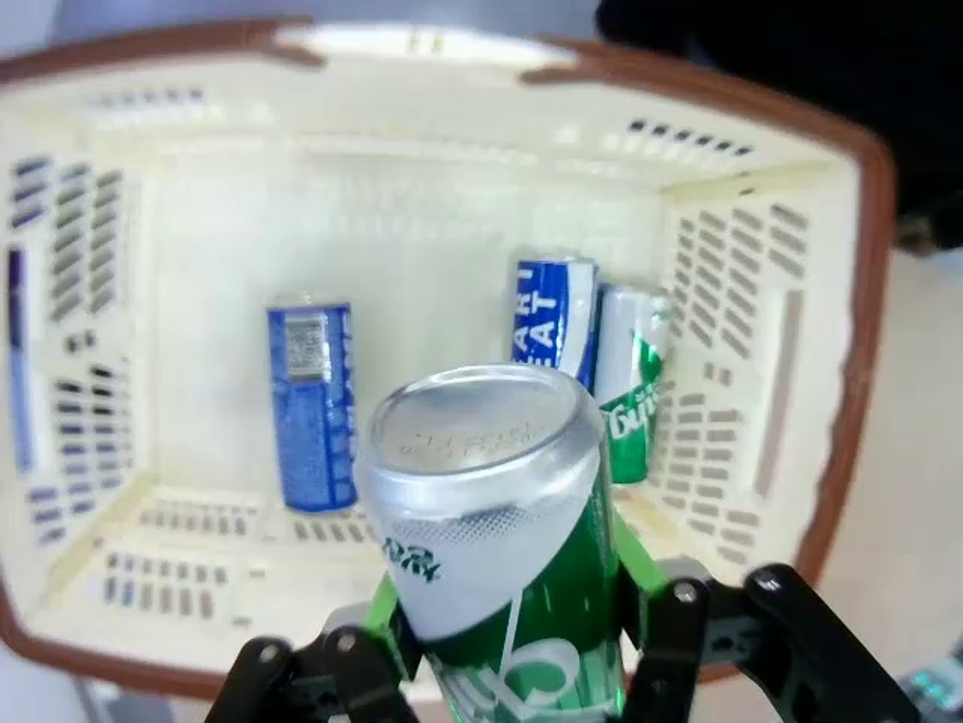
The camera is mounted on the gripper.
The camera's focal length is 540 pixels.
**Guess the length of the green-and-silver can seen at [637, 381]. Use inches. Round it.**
5 in

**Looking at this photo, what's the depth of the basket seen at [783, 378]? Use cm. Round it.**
23 cm

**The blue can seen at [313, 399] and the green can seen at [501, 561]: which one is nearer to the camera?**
The green can

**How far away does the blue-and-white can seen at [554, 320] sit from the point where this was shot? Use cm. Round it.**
31 cm

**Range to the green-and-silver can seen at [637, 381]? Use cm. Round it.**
33 cm

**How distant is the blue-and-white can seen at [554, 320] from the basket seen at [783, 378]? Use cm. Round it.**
14 cm

